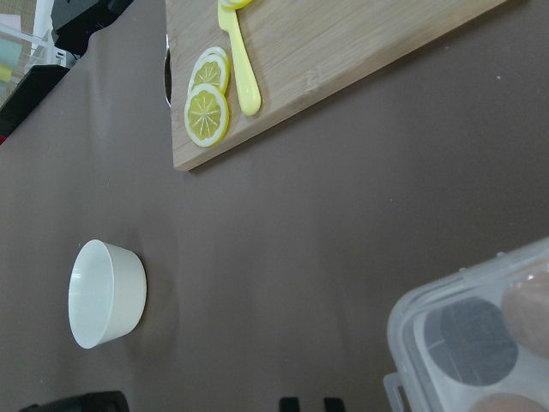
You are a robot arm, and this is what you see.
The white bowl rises 5 cm from the table.
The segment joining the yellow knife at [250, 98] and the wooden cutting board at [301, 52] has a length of 6 cm.
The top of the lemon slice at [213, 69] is 3 cm above the table.
